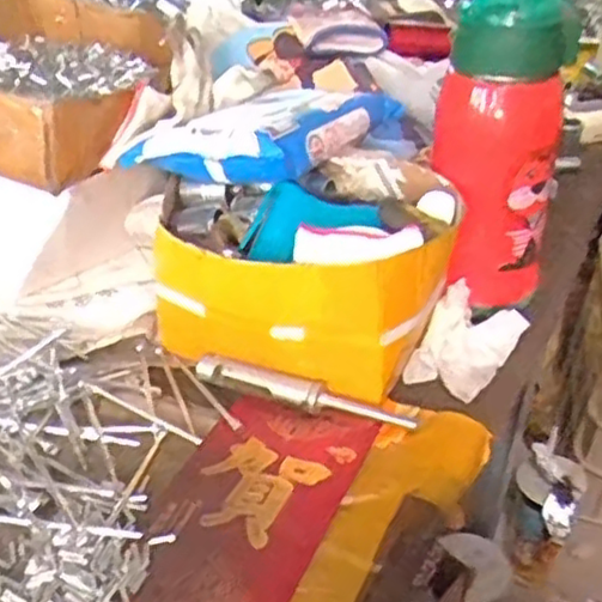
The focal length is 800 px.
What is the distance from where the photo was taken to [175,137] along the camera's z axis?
1.623 ft

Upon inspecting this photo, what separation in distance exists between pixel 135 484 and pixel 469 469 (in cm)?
18.1

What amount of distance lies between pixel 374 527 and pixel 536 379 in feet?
2.78

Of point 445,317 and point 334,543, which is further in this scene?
point 445,317

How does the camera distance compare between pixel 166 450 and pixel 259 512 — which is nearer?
pixel 259 512

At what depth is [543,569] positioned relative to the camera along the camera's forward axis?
1033 mm

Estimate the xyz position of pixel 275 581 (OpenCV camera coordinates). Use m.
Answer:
(-0.012, 0.131, 0.373)

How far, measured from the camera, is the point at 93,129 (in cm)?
49.7

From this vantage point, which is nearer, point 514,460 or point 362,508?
point 362,508

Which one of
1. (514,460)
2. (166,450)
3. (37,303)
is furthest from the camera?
(514,460)

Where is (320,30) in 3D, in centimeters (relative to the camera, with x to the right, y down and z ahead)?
(1.6, -22.3, 67.1)

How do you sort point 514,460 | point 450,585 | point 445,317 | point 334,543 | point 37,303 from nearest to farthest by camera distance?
point 334,543 → point 445,317 → point 37,303 → point 450,585 → point 514,460

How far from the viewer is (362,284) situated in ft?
1.39

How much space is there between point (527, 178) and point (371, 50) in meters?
0.25

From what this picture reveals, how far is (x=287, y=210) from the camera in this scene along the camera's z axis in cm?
47.3

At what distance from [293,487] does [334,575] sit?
0.06 meters

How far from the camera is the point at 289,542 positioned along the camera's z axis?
39.1 cm

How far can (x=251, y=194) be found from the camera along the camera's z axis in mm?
532

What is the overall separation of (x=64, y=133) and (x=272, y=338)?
0.587 ft

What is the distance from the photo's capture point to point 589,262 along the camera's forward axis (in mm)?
1242

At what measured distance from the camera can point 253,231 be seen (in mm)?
477

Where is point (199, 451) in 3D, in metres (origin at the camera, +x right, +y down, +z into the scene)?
(-0.056, 0.083, 0.440)

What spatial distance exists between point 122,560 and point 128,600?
2.2cm
